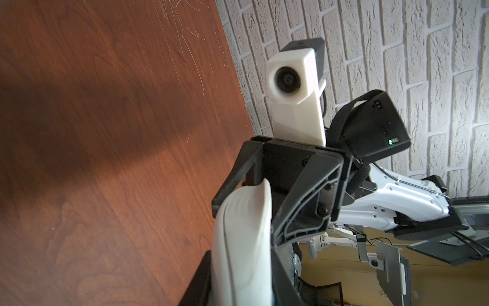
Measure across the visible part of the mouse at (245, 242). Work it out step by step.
Real size ≈ 2.5 cm
Edges: (213, 242), (270, 242)
Size in the image = 270 - 213 = 57 px
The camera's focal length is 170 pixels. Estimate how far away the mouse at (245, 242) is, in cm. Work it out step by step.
Depth = focal length · real size / size in the image = 170 · 2.5 / 57 = 7.5 cm
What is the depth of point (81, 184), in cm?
17.0
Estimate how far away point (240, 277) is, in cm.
6.2
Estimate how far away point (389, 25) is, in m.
0.45
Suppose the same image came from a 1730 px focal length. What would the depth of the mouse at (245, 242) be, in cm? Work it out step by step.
Depth = focal length · real size / size in the image = 1730 · 2.5 / 57 = 75.9 cm
